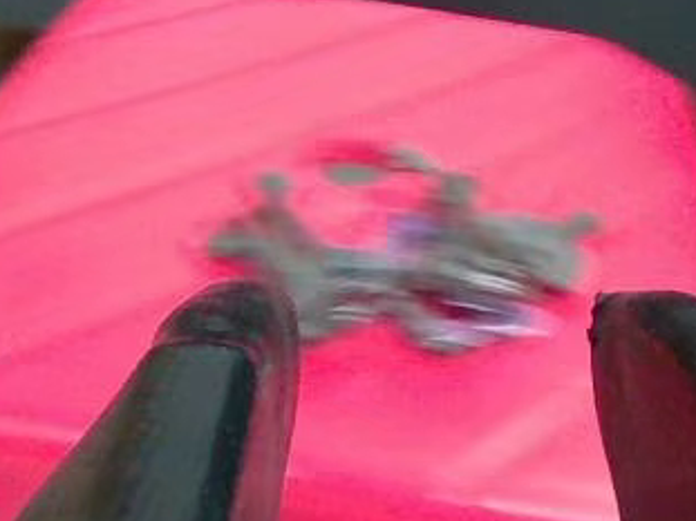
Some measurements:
| closest between the point at x=229, y=180 and the point at x=155, y=461 | the point at x=155, y=461 |
| distance camera to the point at x=365, y=481 | 20 cm |
| the point at x=110, y=95 depth beyond the point at x=242, y=204 | 4 cm |
| the point at x=558, y=278 depth (from camera) | 25 cm |
